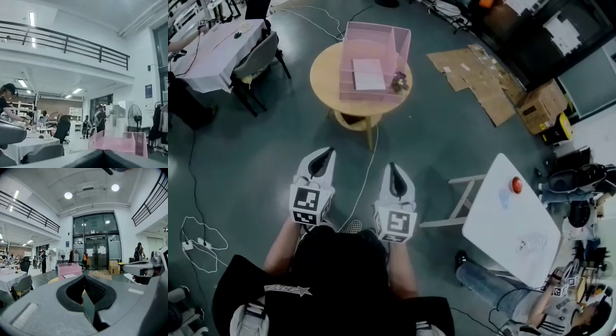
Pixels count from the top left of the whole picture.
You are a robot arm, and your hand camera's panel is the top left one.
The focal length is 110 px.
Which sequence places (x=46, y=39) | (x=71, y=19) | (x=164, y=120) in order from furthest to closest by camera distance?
1. (x=71, y=19)
2. (x=46, y=39)
3. (x=164, y=120)

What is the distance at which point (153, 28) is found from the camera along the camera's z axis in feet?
12.148

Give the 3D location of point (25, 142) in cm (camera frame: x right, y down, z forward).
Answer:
(-72.4, 67.2, 116.4)

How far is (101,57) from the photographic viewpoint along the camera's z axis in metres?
4.050

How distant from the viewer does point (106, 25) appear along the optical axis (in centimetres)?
459.1

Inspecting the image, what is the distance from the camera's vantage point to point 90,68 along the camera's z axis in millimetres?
3531

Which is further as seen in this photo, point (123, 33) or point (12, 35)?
point (123, 33)

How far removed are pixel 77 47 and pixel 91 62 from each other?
70.8 centimetres

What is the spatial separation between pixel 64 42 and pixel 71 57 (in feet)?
2.730

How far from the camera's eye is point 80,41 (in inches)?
152.64

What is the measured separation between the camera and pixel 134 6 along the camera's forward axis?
3.534 m

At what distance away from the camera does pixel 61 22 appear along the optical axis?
391.3cm

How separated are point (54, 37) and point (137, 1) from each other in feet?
10.691

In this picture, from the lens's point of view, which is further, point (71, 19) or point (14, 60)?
point (71, 19)

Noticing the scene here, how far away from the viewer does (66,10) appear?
4072 millimetres

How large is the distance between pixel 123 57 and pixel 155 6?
2369mm

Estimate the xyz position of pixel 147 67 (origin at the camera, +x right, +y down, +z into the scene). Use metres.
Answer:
(2.196, -0.626, 3.473)
